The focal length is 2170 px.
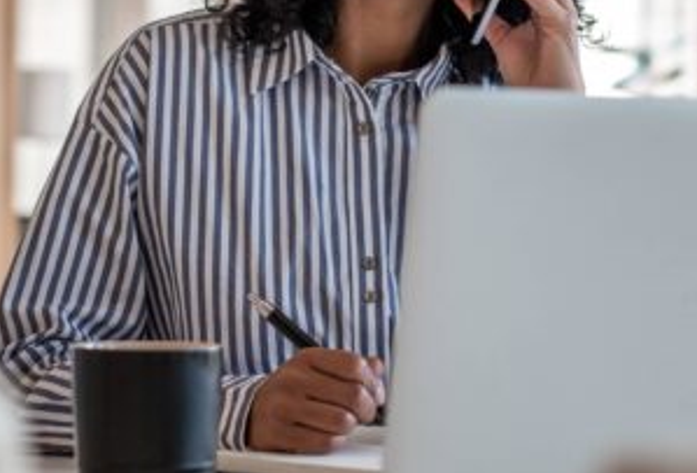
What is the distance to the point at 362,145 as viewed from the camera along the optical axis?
2.02 meters

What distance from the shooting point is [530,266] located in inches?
45.5

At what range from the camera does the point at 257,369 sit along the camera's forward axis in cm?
194

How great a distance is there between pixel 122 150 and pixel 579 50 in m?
0.48

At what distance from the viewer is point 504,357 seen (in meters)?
1.17

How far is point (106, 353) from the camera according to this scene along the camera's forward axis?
1.36 m

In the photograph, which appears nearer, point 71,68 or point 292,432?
point 292,432

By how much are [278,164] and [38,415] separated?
382mm

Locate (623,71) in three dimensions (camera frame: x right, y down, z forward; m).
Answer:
(0.91, -0.55, 7.17)

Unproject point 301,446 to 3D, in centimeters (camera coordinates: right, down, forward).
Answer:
(-3, 15, 157)

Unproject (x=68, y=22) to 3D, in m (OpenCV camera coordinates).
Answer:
(-1.00, -0.77, 7.70)

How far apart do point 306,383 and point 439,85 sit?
59 cm

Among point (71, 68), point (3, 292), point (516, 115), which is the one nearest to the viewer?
point (516, 115)

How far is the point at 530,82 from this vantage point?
2.10 metres

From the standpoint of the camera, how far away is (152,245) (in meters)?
1.98

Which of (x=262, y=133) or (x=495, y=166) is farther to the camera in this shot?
(x=262, y=133)

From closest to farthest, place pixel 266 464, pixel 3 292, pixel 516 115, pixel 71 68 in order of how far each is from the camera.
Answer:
pixel 516 115 < pixel 266 464 < pixel 3 292 < pixel 71 68

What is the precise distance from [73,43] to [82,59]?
67 millimetres

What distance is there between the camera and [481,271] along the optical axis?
3.76ft

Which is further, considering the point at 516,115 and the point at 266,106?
the point at 266,106

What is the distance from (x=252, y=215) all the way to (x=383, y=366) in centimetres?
29

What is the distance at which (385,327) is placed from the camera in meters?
2.00

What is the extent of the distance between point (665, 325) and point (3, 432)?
0.61 meters
